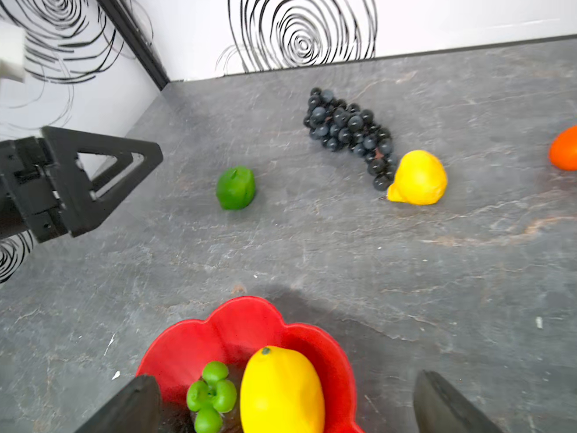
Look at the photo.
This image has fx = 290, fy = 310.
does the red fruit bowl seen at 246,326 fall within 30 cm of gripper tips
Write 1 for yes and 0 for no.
1
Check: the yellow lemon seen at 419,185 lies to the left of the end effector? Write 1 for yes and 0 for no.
0
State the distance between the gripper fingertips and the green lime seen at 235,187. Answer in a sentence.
It measures 33.2 cm.
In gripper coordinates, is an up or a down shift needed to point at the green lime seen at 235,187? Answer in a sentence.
For pointing at the green lime seen at 235,187, the required vertical shift in the gripper's frame is down.
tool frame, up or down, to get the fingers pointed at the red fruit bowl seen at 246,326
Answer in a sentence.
Move down.
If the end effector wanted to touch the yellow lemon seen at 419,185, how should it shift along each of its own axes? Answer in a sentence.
It's 14.3 cm right, 2.1 cm down and 22.5 cm forward.
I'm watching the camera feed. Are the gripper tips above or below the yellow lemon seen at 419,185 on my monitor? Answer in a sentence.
In the photo, the gripper tips are below the yellow lemon seen at 419,185.
